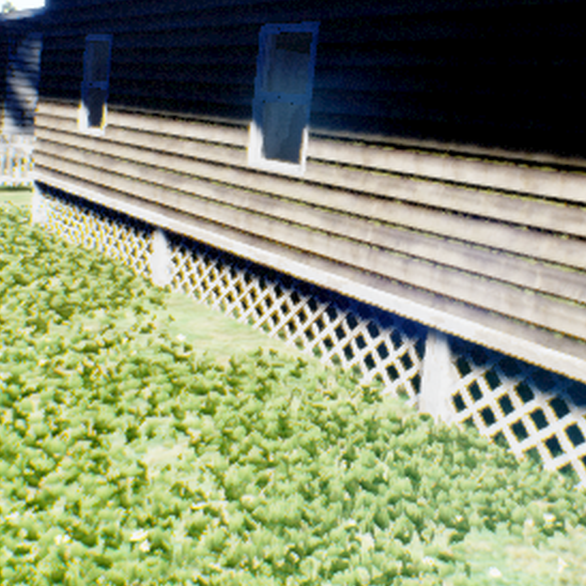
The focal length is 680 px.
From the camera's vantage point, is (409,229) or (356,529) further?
(409,229)

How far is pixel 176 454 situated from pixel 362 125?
3.24m

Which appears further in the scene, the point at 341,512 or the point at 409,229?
the point at 409,229

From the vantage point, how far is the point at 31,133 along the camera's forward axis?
21.1 metres

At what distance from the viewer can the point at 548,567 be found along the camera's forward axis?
411 cm

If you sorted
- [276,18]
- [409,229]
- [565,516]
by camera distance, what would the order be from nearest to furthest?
[565,516], [409,229], [276,18]

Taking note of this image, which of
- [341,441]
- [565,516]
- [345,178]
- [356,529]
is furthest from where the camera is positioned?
[345,178]

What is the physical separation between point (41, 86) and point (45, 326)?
715 cm

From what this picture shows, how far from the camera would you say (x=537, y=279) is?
4950 millimetres

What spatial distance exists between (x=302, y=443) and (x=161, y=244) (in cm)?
490

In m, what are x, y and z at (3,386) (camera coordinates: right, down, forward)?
(-2.34, 0.70, 6.16)

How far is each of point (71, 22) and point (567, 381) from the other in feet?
33.9

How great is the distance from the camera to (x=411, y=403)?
6.21 m

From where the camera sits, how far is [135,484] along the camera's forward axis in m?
4.71

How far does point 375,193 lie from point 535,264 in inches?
70.6

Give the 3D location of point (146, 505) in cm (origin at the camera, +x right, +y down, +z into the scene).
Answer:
(-85, 124, 457)

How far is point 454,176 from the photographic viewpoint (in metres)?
5.47

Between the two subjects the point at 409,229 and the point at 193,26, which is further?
the point at 193,26

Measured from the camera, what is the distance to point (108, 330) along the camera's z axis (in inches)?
304

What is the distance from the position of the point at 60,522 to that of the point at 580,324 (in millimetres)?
3485

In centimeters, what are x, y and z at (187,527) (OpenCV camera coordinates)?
(-57, 128, 425)

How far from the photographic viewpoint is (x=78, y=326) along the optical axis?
7.80 meters

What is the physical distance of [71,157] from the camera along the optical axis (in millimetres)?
11900
